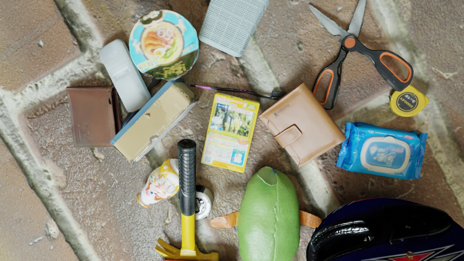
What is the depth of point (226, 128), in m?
0.625
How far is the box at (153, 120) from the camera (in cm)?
61.7
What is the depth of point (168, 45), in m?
0.521
